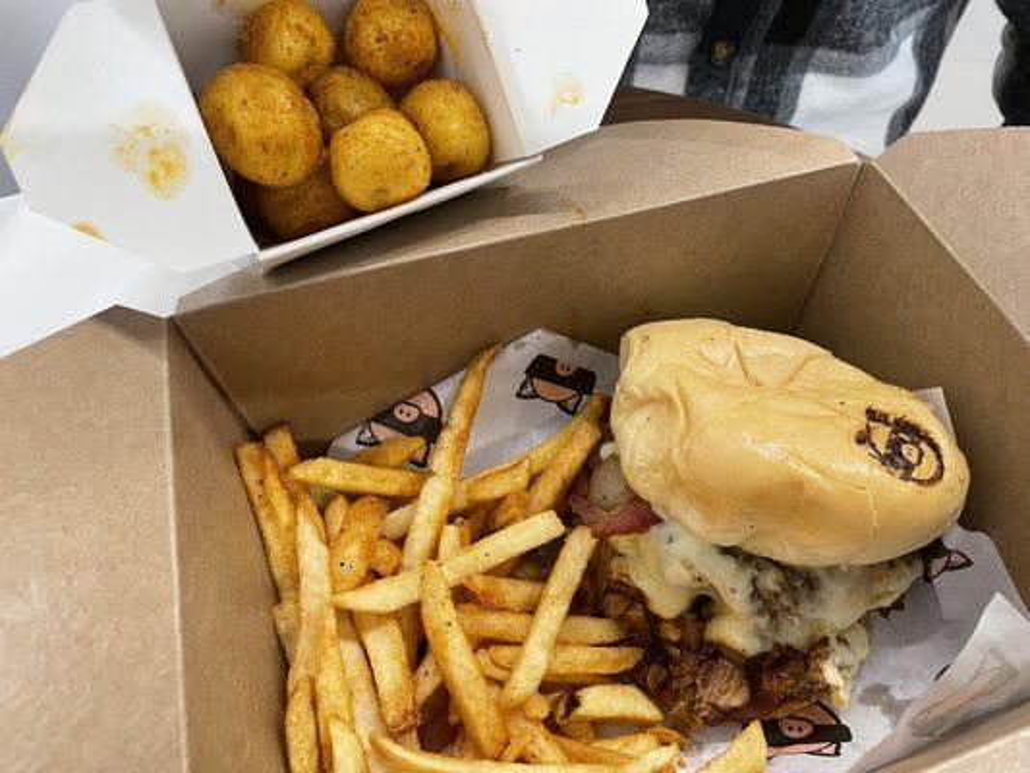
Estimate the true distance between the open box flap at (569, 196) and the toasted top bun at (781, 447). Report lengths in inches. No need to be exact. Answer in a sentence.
From the open box flap at (569, 196) to the toasted top bun at (781, 447) it is 4 in.
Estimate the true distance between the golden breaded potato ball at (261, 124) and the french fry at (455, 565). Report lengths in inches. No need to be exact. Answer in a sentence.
From the golden breaded potato ball at (261, 124) to the french fry at (455, 565) it is 5 in.
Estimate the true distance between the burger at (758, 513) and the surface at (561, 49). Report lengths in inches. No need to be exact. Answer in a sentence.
From the burger at (758, 513) to the surface at (561, 49) it is 6 in.
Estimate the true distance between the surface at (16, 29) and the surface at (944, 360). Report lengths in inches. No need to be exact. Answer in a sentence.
From the surface at (16, 29) to the surface at (944, 360) it is 12 in.
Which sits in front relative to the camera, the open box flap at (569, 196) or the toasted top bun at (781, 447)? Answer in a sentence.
In this photo, of the open box flap at (569, 196) and the toasted top bun at (781, 447), the one closer to the camera is the toasted top bun.
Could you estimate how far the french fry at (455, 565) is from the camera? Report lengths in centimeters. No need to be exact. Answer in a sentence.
The camera sees the french fry at (455, 565) at a depth of 39 cm.
